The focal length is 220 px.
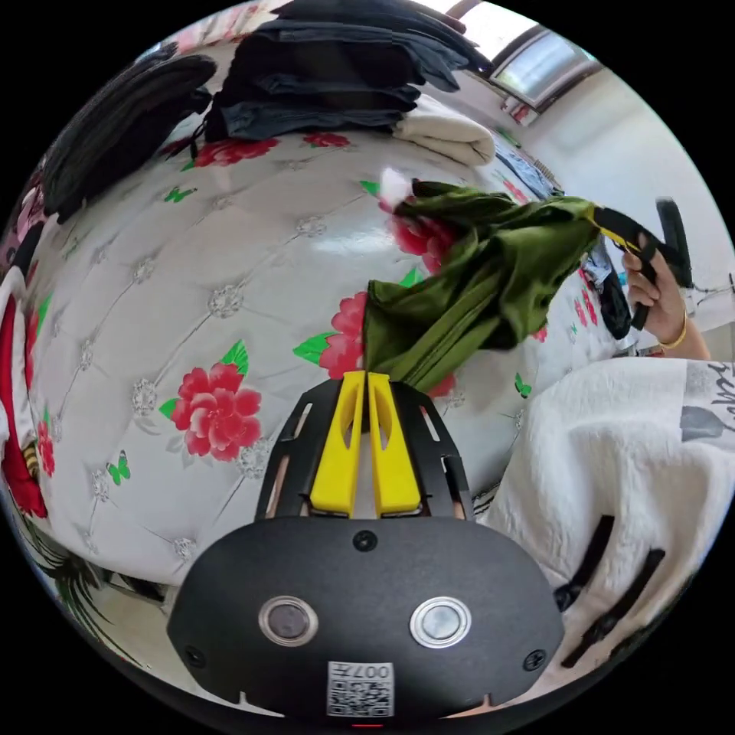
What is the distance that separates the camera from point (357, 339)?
226 millimetres

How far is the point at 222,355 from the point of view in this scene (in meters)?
0.183

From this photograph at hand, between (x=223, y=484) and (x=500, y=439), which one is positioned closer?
(x=223, y=484)

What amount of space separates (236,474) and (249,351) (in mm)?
119

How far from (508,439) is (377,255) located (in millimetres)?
305

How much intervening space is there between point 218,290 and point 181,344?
0.070 metres

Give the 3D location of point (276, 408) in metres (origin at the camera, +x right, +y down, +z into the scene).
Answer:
(-0.087, 0.033, 0.190)

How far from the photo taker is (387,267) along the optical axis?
9.86 inches

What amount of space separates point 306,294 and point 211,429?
0.168 metres

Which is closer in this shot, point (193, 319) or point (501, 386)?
point (193, 319)

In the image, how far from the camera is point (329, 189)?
25.0 centimetres

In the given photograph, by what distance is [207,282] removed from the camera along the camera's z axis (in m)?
0.185

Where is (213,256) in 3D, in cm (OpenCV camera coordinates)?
(-18.4, -13.6, 19.0)

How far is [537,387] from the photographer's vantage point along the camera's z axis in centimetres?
29.9

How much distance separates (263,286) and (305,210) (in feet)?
0.428

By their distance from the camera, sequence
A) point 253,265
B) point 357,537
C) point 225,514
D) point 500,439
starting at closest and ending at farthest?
point 357,537, point 225,514, point 253,265, point 500,439

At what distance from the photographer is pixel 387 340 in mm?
230

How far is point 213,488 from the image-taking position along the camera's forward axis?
0.154 metres

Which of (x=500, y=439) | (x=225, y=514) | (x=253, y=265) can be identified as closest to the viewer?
(x=225, y=514)

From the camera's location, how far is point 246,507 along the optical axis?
0.160 metres

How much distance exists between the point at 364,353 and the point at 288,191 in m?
0.265

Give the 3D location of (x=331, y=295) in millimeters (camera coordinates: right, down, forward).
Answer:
(-41, -85, 225)

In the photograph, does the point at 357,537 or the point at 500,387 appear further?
the point at 500,387
